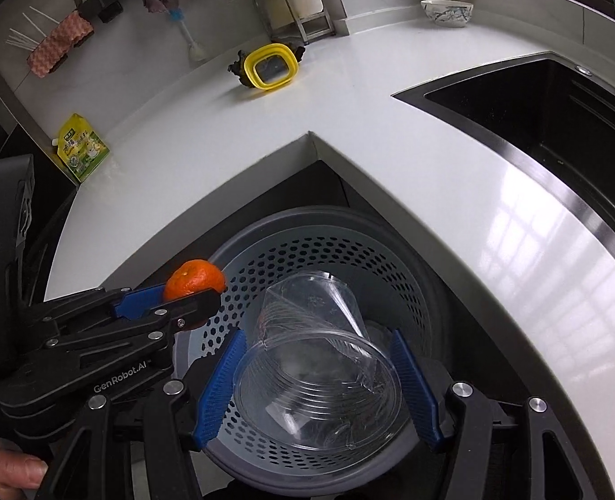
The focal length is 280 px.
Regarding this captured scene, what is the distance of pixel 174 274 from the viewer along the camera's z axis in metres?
0.172

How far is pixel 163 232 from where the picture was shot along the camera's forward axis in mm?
246

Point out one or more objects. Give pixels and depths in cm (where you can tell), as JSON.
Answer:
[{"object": "peel", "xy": [193, 280], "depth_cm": 16.7}, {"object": "bin", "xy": [330, 255], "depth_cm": 32.4}, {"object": "crumpled clear plastic cup", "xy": [321, 372]}, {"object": "green pouch", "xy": [81, 148]}, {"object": "black sink", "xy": [563, 134]}]

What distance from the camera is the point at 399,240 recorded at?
21.9 centimetres

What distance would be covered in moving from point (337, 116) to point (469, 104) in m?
0.172

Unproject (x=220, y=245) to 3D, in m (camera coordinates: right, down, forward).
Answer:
(-0.097, -0.005, 0.299)

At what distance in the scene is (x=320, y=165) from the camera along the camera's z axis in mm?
282

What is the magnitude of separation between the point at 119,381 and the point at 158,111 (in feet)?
2.415

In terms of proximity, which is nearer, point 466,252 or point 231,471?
point 466,252

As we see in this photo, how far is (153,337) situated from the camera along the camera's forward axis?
9.8 centimetres

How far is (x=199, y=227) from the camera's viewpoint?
0.862 ft

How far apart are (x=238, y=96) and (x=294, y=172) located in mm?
225

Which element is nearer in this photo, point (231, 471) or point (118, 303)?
point (118, 303)

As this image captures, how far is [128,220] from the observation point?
28.4 centimetres

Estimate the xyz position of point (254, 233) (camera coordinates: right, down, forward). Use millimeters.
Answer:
(-56, -18, 292)

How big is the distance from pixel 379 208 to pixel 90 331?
0.201 metres

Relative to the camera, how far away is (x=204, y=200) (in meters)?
0.246

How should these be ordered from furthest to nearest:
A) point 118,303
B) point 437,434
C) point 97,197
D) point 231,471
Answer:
point 97,197 → point 231,471 → point 118,303 → point 437,434
